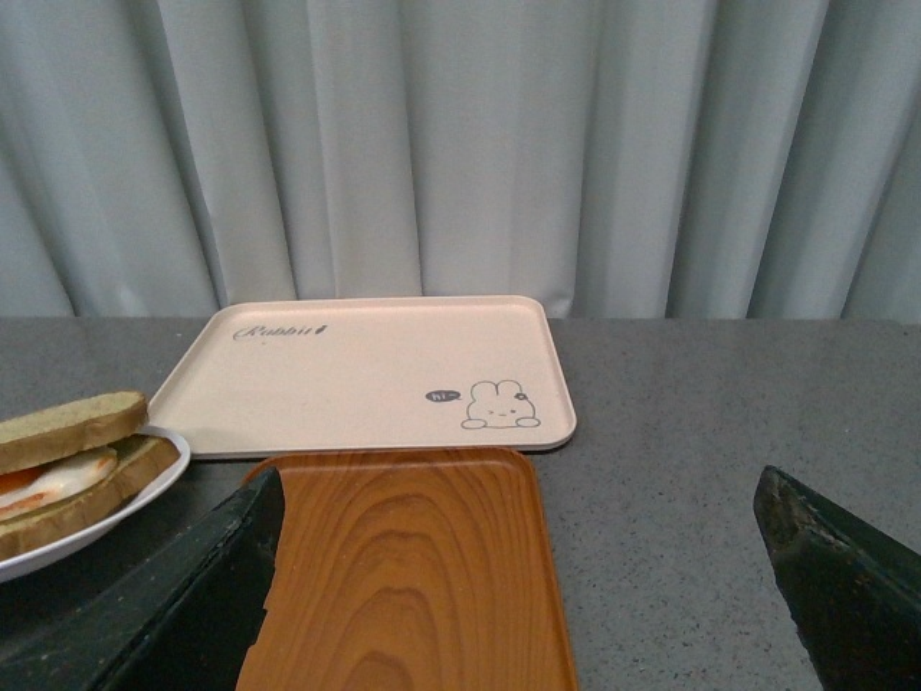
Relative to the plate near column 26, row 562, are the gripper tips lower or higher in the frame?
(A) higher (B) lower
A
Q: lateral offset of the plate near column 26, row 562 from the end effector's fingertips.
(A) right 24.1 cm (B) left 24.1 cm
B
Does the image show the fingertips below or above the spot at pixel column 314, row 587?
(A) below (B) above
B
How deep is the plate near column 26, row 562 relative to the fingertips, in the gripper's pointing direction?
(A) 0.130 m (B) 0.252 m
A
